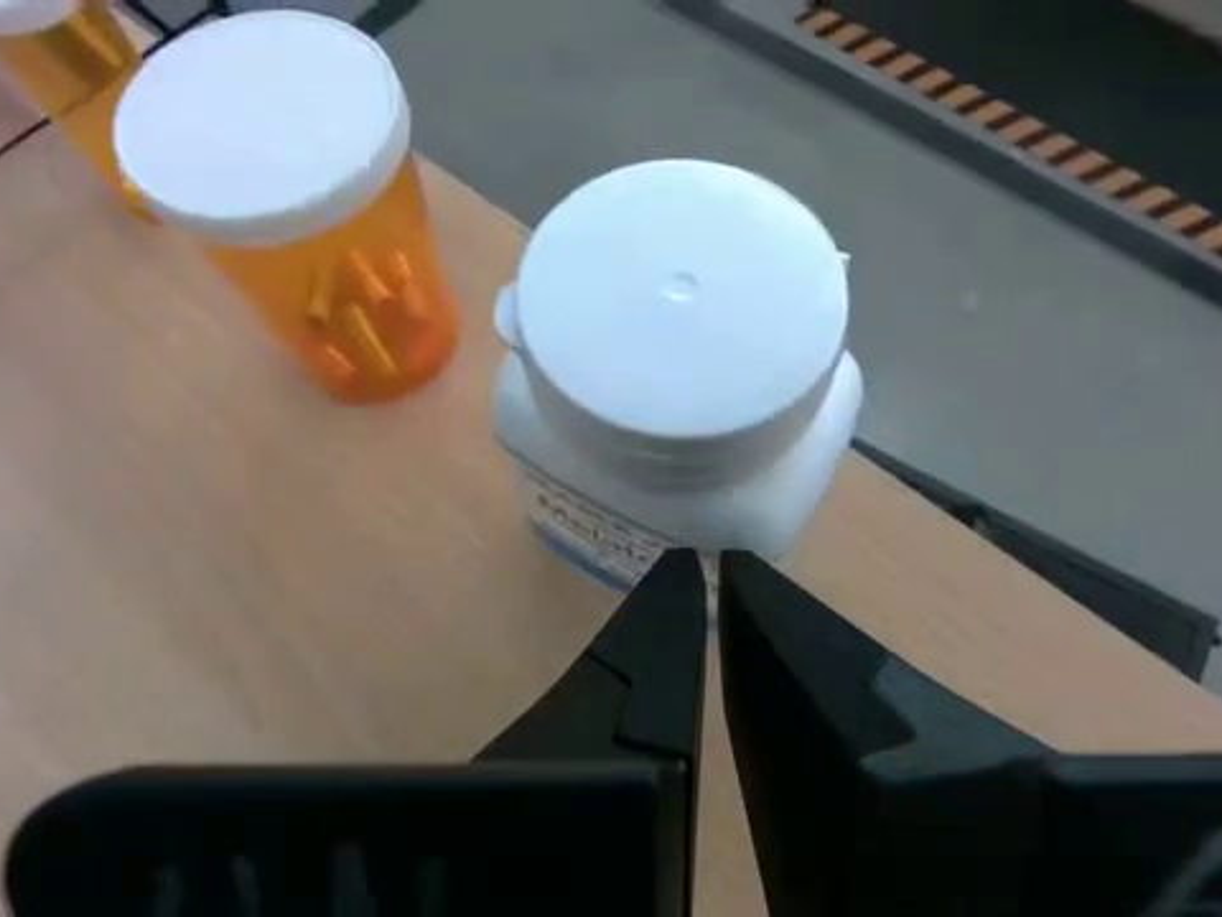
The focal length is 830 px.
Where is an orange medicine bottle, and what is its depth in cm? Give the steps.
Pixel: (263, 105)
Edge pixels: (229, 276), (407, 104)
Size in pixels = √((407 − 229)² + (276 − 104)²) = 248 px
Real size ≈ 4.2 cm
Distance from the camera = focal length × real size ÷ size in pixels = 830 × 4.2 ÷ 248 = 14.1 cm
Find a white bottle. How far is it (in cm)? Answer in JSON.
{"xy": [678, 396], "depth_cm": 9.2}
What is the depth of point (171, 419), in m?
0.182
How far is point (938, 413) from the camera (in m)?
1.305
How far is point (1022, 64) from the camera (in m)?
1.596
